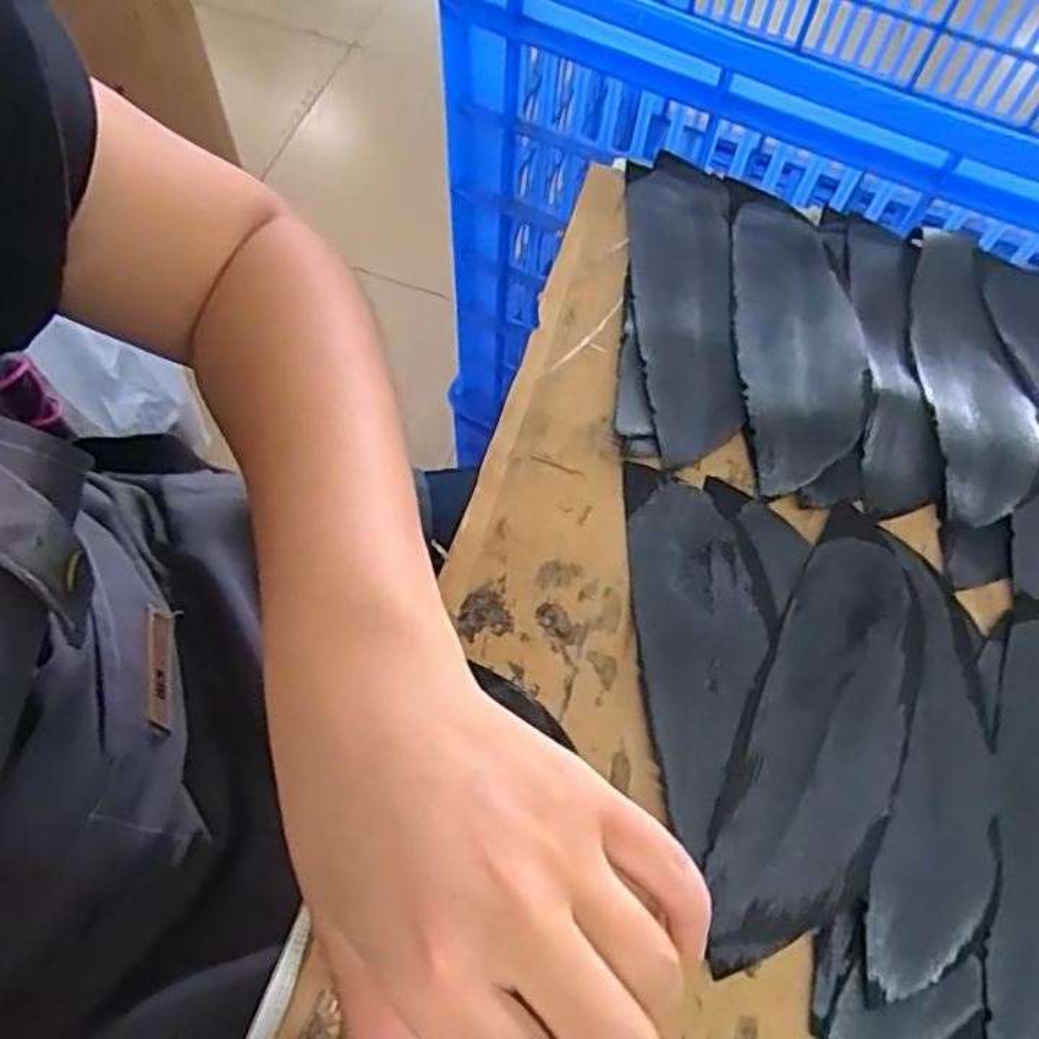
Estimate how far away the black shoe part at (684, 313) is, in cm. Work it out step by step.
Endpoints: (666, 156), (688, 465)
Real span: about 12.9 cm
Apparent span = sqrt((688 - 666)^2 + (465 - 156)^2) = 310 px
Focal length: about 820 px
Distance = focal length * real span / apparent span = 820 * 12.9 / 310 = 34.1 cm
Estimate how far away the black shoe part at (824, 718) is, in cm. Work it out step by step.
Endpoints: (861, 516), (734, 973)
Real span: about 15.3 cm
Apparent span = sqrt((861 - 734)^2 + (973 - 516)^2) = 474 px
Distance = focal length * real span / apparent span = 820 * 15.3 / 474 = 26.5 cm
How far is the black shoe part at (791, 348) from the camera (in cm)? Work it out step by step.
Endpoints: (750, 201), (799, 491)
Real span: about 11.8 cm
Apparent span = sqrt((799 - 750)^2 + (491 - 201)^2) = 294 px
Distance = focal length * real span / apparent span = 820 * 11.8 / 294 = 32.9 cm
